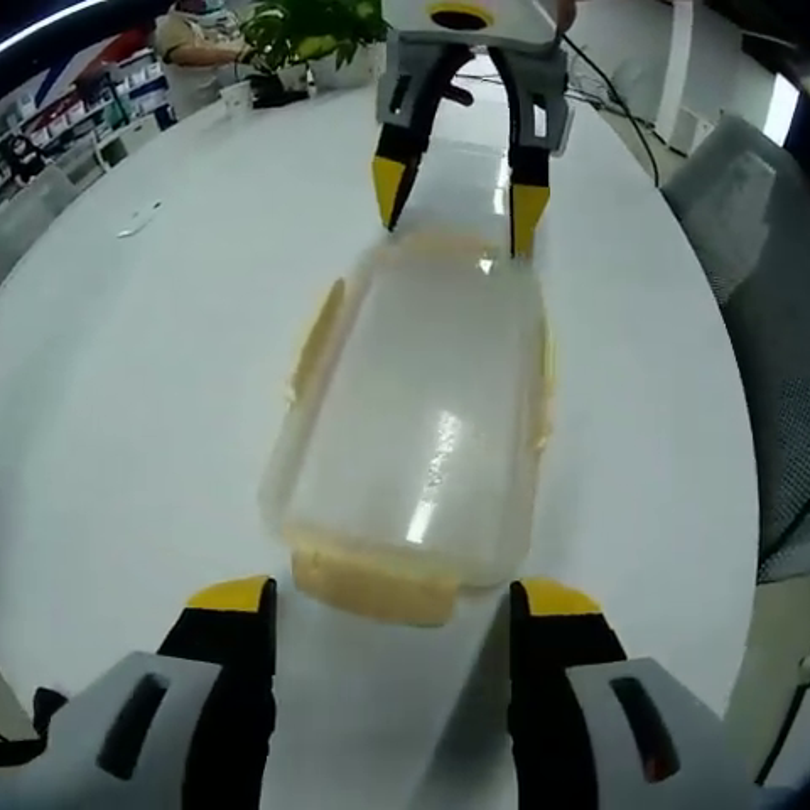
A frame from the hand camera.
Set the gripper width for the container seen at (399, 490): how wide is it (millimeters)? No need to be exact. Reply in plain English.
Around 119 mm, I'd say.
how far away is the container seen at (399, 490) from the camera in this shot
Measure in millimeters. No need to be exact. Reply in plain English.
Somewhere near 146 mm.
